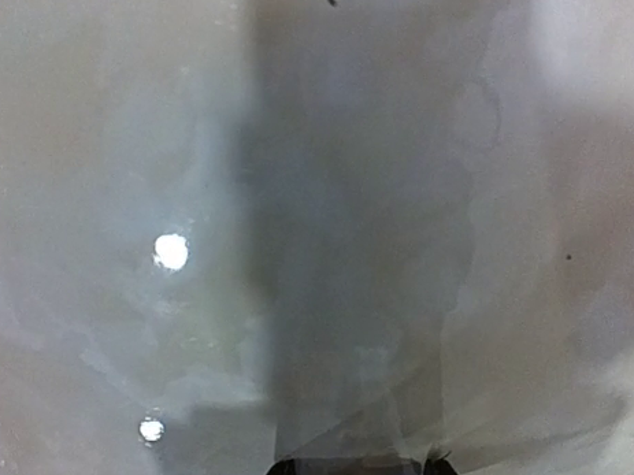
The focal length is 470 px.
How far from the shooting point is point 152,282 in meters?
0.070

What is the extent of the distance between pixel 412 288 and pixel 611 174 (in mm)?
36

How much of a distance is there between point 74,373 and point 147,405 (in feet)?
0.052

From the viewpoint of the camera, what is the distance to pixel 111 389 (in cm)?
8.2

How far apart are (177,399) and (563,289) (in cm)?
7.2

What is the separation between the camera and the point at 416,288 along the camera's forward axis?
7.0 centimetres

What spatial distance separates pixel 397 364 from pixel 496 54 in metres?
0.052

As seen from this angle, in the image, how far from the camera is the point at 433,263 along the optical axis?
69 millimetres

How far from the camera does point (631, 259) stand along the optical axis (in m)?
0.068

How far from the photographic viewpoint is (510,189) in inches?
2.47

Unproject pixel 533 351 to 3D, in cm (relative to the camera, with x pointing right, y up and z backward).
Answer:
(3.9, -2.1, -7.7)

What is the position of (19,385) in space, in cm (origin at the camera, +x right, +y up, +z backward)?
(-6.4, -3.1, -8.3)

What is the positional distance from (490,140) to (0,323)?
0.299 ft

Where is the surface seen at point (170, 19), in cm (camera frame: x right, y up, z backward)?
(-1.9, 2.7, -5.2)

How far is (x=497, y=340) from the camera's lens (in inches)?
2.97

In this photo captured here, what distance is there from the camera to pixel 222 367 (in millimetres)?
78

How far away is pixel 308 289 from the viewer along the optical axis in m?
0.071

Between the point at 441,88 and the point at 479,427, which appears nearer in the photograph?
the point at 441,88

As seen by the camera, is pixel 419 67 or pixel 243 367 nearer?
pixel 419 67

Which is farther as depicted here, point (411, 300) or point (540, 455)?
point (540, 455)

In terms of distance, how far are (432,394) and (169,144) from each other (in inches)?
2.46
